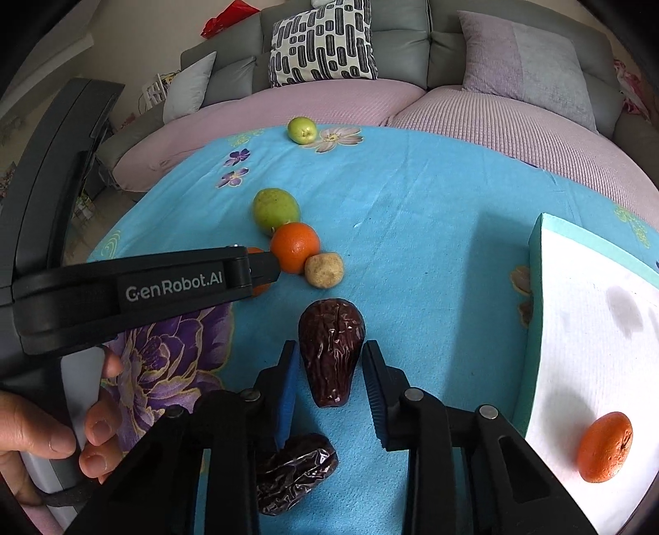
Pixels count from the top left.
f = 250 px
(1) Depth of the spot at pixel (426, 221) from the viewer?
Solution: approx. 18.1 cm
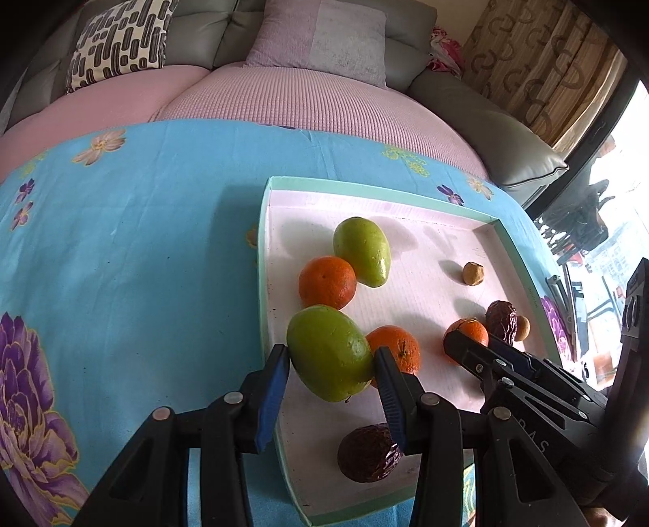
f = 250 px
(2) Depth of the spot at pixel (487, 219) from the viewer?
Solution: approx. 26.7 cm
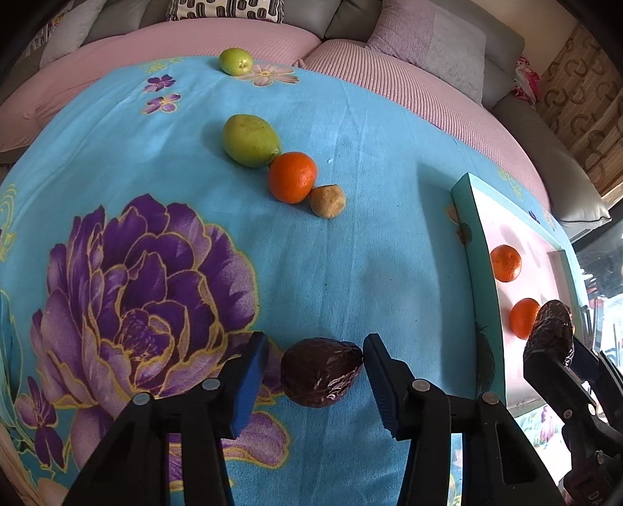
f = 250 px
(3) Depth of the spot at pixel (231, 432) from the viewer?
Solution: approx. 5.7 cm
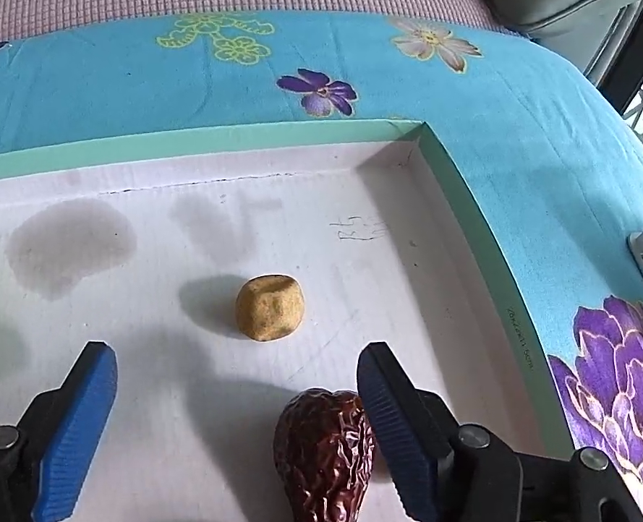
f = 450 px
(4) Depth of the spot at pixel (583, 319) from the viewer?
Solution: approx. 20.5 cm
